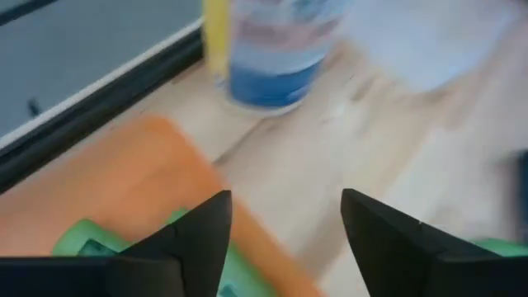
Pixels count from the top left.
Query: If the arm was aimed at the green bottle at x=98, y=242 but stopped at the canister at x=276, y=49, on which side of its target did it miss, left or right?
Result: right
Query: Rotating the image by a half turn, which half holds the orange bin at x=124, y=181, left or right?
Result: right
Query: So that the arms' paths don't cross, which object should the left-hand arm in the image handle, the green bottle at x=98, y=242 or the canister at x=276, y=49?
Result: the green bottle
